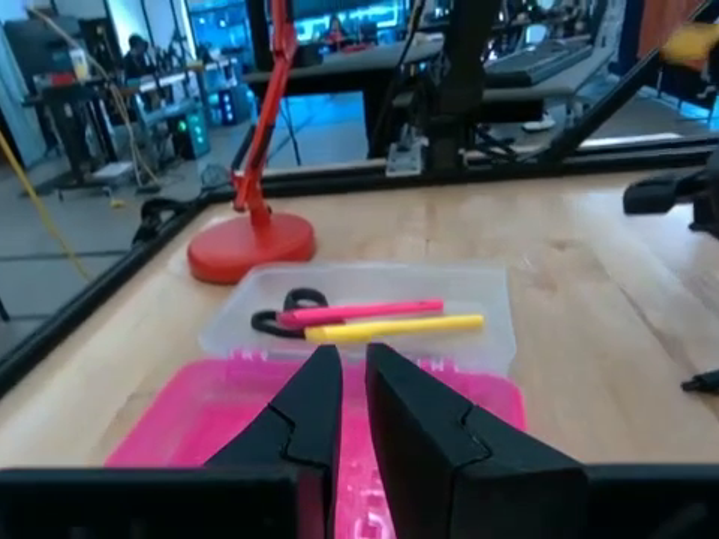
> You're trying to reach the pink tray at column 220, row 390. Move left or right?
Left
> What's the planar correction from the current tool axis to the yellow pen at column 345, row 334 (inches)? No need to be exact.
1 inch right, 5 inches down
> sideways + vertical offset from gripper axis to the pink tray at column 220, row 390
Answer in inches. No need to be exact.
3 inches left / 6 inches down
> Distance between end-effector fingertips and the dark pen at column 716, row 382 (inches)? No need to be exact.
12 inches
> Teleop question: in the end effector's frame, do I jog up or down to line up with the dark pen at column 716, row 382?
Down
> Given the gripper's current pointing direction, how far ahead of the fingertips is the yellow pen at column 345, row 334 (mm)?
244 millimetres
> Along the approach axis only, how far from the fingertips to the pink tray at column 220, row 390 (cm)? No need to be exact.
21 centimetres
